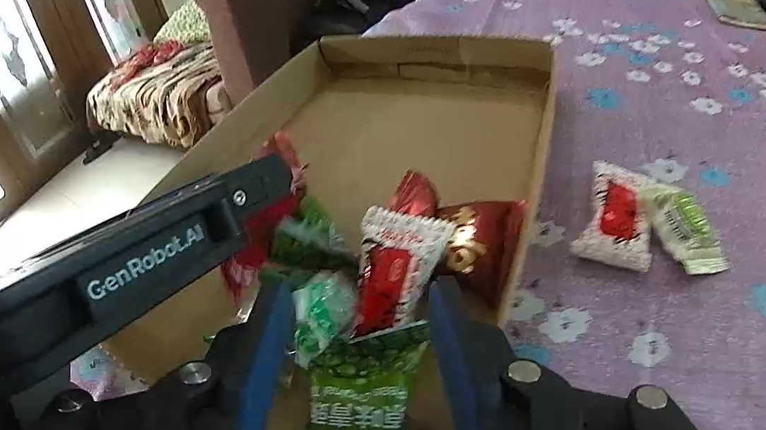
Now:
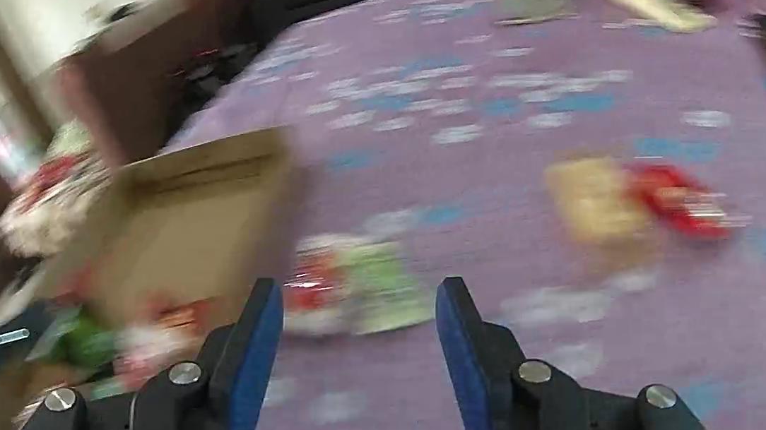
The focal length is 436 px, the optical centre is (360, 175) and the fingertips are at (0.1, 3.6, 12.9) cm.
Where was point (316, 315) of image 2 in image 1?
[624, 244]
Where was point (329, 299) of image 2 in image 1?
[636, 230]
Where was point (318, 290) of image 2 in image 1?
[627, 219]
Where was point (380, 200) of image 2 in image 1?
[646, 145]
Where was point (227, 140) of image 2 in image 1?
[474, 39]
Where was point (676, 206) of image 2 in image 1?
out of view
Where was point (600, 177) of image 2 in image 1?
out of view
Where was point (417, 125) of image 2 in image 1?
[661, 84]
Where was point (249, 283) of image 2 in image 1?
[543, 195]
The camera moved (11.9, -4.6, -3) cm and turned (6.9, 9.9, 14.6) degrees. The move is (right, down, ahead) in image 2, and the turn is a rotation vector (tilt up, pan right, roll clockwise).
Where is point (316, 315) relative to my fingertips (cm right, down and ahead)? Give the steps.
Match in image 1: (624, 244)
Lens distortion: too large to triangulate
Depth by eye ≈ 21.6 cm
Right of the camera ≈ -2.3 cm
Down from the camera ≈ 7.2 cm
Offset = (right, down, depth) - fingertips = (-2.3, 7.2, 21.6) - (0.1, 3.6, 12.9) = (-2.4, 3.6, 8.7) cm
Between the fingers? no
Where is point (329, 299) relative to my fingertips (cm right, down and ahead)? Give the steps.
Match in image 1: (636, 230)
Lens distortion: too large to triangulate
Depth by eye ≈ 22.1 cm
Right of the camera ≈ -1.6 cm
Down from the camera ≈ 6.5 cm
Offset = (right, down, depth) - fingertips = (-1.6, 6.5, 22.1) - (0.1, 3.6, 12.9) = (-1.7, 2.9, 9.2) cm
Between the fingers? no
